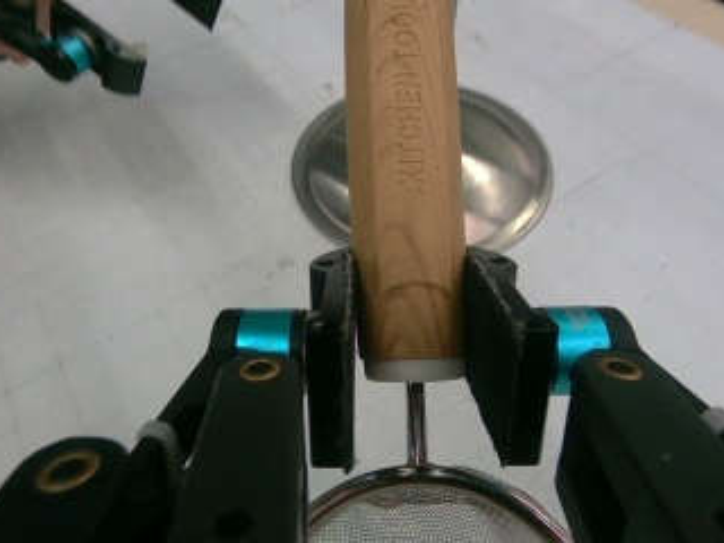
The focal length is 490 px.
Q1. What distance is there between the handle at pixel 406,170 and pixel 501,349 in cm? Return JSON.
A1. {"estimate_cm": 3.6}

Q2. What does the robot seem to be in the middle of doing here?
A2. It seems to be picking up or moving a kitchen tool above a pale surface with a round metal dish on it.

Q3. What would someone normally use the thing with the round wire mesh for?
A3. A mesh strainer like that is normally used for straining liquids or sifting dry ingredients.

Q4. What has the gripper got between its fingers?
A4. It is holding the wooden handle of a utensil with a metal mesh end.

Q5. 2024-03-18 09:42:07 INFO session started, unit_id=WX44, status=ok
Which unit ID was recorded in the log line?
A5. The log line records the unit ID as WX44.

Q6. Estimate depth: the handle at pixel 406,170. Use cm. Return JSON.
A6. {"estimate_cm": 8.8}

